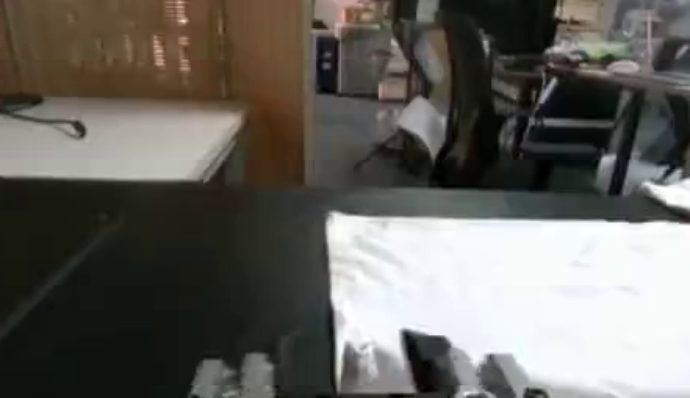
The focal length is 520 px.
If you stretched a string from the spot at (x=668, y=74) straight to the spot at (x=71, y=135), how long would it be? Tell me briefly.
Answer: My estimate is 190.8 cm.
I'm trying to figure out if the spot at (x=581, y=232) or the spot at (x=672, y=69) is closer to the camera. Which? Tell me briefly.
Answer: The spot at (x=581, y=232), it seems.
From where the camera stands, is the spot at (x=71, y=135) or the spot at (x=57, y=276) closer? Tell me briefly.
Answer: The spot at (x=57, y=276) is closest.
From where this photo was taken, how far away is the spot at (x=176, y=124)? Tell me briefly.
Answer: Somewhere near 96.3 cm.
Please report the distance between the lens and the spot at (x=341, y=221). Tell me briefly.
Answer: Depth: 47.7 cm.
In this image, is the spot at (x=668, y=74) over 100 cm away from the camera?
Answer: yep
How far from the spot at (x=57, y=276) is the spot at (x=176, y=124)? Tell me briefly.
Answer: roughly 61.9 cm
